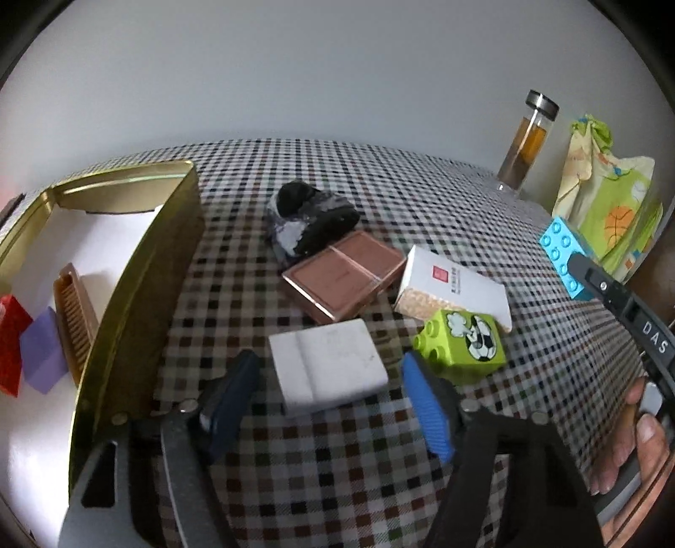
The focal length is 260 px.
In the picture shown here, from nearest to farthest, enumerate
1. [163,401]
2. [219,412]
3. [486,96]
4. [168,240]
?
[219,412], [163,401], [168,240], [486,96]

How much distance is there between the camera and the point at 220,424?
0.063 metres

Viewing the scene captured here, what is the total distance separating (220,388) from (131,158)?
380 mm

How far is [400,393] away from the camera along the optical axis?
0.120 meters

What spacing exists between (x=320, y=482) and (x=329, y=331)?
0.226 feet

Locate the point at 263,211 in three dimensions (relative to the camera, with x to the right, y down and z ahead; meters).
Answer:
(-0.055, -0.061, 0.198)

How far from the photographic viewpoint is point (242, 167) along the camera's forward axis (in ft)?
0.812

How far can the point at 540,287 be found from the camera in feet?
0.667

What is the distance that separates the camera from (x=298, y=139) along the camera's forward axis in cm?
32.6

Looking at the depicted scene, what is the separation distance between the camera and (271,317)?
0.138 m

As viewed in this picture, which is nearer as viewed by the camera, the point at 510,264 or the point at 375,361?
the point at 375,361

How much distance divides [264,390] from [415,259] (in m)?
0.112

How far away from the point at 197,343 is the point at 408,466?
12.2 centimetres

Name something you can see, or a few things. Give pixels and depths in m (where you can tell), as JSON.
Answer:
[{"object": "brown case", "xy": [344, 274], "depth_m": 0.143}, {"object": "white block", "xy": [327, 369], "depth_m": 0.102}, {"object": "brown comb", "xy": [76, 314]}, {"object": "red block", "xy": [11, 339]}, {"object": "gold tin", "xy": [139, 270], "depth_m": 0.089}, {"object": "green toy brick", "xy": [462, 348], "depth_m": 0.108}]

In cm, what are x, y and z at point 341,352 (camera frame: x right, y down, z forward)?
(0.5, 2.8, 10.7)

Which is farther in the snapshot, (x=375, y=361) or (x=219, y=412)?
(x=375, y=361)

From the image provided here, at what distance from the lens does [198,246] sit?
163 mm

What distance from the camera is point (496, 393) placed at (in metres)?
0.125
